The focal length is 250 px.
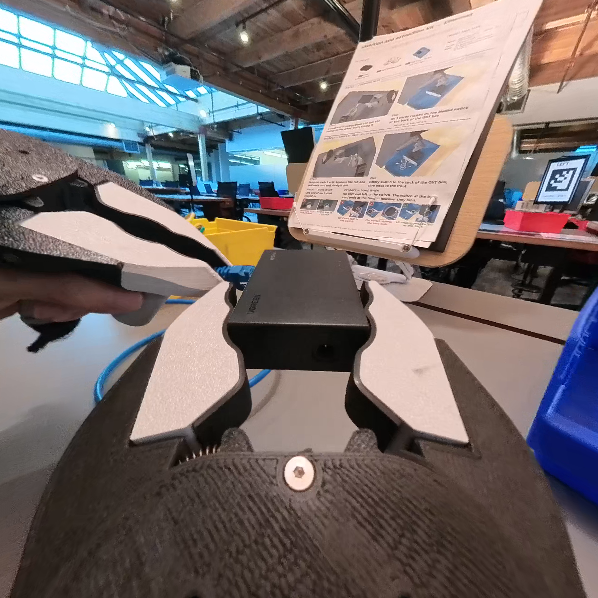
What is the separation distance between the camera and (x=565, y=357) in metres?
0.151

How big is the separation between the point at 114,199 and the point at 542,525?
207 millimetres

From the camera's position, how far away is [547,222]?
1.297 metres

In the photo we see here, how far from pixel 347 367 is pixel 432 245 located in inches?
13.24

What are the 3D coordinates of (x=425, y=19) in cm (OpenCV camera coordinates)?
(189.0, -417.7, 374.5)

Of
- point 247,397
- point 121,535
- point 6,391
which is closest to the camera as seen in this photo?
point 121,535

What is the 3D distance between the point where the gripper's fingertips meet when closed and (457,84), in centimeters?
48.9

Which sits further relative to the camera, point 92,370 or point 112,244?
point 92,370

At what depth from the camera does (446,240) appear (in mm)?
359

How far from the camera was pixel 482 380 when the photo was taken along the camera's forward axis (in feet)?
0.862

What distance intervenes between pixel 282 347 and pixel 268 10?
225.90 inches

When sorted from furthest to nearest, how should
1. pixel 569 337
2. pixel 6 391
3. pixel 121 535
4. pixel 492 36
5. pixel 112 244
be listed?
pixel 492 36
pixel 6 391
pixel 569 337
pixel 112 244
pixel 121 535

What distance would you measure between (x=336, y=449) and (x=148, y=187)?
518.7 cm

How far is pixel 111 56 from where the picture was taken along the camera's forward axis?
4640mm

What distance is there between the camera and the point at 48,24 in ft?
10.816

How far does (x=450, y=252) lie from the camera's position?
358 mm

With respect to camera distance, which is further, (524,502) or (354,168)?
(354,168)

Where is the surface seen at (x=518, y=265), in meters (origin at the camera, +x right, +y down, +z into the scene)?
(2.767, -0.426, 3.159)

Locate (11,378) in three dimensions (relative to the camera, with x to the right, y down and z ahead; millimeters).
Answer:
(-273, 76, 238)

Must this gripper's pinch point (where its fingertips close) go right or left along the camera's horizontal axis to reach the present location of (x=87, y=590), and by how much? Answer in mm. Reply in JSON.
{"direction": "left", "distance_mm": 31}

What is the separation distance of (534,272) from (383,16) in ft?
13.745

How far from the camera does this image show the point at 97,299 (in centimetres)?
13.1

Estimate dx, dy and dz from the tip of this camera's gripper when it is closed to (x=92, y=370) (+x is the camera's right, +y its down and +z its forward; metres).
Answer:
(-0.208, 0.080, 0.109)

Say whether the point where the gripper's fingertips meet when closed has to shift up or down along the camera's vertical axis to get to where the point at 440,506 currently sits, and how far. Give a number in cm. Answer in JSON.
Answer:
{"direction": "down", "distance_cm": 4.6}

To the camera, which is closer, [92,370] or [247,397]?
[247,397]

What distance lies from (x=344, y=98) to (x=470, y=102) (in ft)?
0.806

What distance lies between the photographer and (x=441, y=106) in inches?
15.91
